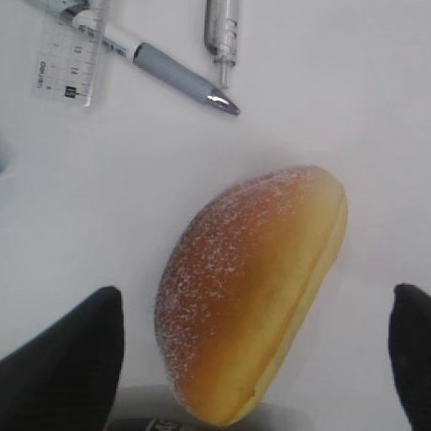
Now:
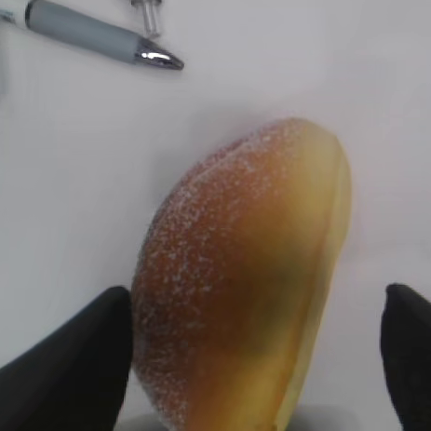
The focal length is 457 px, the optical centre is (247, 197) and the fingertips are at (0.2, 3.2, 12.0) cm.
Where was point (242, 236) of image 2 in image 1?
[263, 237]
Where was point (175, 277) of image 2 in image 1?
[209, 257]
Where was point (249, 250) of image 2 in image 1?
[266, 248]
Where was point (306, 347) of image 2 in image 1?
[290, 334]
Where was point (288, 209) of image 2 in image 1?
[299, 226]
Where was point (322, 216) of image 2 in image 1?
[323, 237]
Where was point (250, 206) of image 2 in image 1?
[273, 218]
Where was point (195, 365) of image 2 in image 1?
[208, 325]
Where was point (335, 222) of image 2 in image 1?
[331, 244]
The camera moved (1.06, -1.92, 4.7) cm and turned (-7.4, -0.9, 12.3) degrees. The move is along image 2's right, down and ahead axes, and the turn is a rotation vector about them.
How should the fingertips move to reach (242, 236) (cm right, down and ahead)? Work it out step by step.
Match in image 1: (263, 237)
Lens distortion: small
Without the rotation = (263, 237) rotated by (7.4, 0.9, -12.3) degrees = (272, 173)
Disparity in y = 173 - 236 = -63 px
Pixels from centre = 173 - 197 = -24 px
Depth = (focal length * move down - pixels from centre * move ahead) / disparity = (457 * (-1.92) - (-24) * 4.7) / (-63) = (-877.44 - (-112.8)) / (-63) = -764.64 / (-63) = 12.1 cm
Right of the camera = (x - centre x) * depth / focal length = (242 - 247) * 12.1 / 457 = -0.1 cm
Down from the camera = (y - centre y) * depth / focal length = (236 - 197) * 12.1 / 457 = 1.0 cm
Offset = (right, down, depth) - fingertips = (-0.1, 1.0, 12.1) - (0.2, 3.2, 12.0) = (-0.3, -2.2, 0.1) cm
Between the fingers? no
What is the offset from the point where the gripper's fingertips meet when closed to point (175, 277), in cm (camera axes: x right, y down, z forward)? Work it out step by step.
Match in image 1: (209, 257)
Lens distortion: small
Without the rotation = (209, 257) rotated by (7.4, 0.9, -12.3) degrees = (224, 204)
Disparity in y = 204 - 277 = -73 px
Pixels from centre = 204 - 197 = 7 px
Depth = (focal length * move down - pixels from centre * move ahead) / disparity = (457 * (-1.92) - 7 * 4.7) / (-73) = (-877.44 - 32.9) / (-73) = -910.34 / (-73) = 12.5 cm
Right of the camera = (x - centre x) * depth / focal length = (175 - 247) * 12.5 / 457 = -2.0 cm
Down from the camera = (y - centre y) * depth / focal length = (277 - 197) * 12.5 / 457 = 2.2 cm
Offset = (right, down, depth) - fingertips = (-2.0, 2.2, 12.5) - (0.2, 3.2, 12.0) = (-2.2, -1.0, 0.5) cm
Between the fingers? maybe
